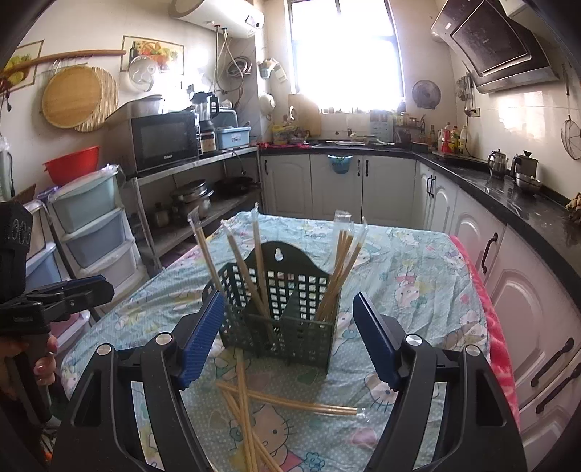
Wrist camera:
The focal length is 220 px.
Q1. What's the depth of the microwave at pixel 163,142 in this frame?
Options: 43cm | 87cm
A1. 87cm

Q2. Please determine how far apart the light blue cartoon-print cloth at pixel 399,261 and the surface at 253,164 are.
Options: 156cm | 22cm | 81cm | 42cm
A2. 156cm

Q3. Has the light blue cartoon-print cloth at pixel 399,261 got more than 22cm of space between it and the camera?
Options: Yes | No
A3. Yes

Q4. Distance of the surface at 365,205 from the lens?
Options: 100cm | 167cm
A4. 167cm

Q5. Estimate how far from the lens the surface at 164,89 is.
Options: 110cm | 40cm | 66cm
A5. 110cm

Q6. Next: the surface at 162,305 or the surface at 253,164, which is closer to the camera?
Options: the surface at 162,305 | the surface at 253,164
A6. the surface at 162,305

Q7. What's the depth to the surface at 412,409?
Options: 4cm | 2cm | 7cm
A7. 4cm

